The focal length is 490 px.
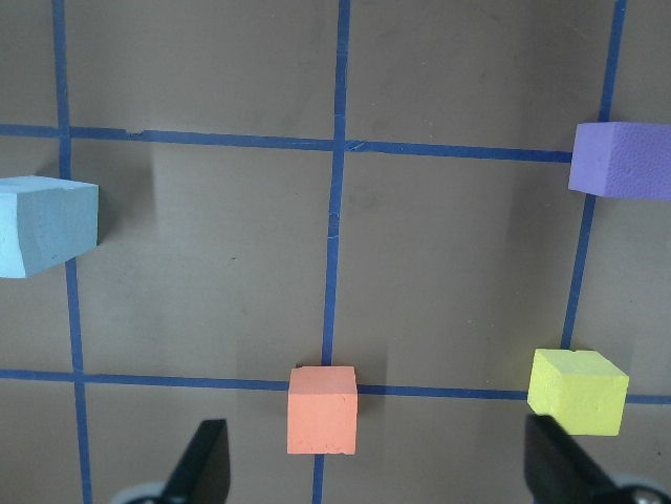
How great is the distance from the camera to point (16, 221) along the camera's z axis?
332 mm

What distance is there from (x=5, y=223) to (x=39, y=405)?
247 mm

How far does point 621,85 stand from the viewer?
42.9cm

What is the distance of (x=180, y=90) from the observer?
16.73 inches

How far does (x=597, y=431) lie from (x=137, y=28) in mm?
532

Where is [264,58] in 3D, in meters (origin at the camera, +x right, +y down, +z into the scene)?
(-0.063, -0.167, 0.420)

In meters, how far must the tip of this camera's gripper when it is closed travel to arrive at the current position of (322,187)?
0.309

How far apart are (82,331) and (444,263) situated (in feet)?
1.163

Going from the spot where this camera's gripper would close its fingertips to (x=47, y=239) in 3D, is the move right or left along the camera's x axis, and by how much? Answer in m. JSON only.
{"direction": "left", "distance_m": 0.232}

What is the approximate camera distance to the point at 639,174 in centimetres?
38.3

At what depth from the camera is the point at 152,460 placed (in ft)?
1.653

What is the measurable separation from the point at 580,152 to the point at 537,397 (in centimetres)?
23.2

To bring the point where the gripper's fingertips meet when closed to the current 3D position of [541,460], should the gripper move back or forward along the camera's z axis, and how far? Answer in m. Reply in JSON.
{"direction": "back", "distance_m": 0.027}

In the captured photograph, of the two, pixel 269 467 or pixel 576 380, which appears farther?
pixel 269 467

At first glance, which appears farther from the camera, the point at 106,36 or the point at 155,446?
the point at 155,446

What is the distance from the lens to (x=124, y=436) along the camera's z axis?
497 mm

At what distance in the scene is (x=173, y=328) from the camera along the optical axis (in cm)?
47.3

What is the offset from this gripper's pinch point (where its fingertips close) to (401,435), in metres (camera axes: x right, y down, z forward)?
(0.053, 0.130, 0.341)

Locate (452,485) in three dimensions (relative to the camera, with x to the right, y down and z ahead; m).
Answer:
(0.121, 0.247, 0.515)

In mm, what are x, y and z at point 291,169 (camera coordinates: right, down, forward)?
(-41, -75, 441)

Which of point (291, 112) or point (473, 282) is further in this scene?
point (473, 282)

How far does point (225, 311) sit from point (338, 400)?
137 millimetres

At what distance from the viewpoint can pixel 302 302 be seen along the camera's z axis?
0.469 meters

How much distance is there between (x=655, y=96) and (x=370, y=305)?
31.7cm

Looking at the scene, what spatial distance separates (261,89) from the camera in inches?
16.77
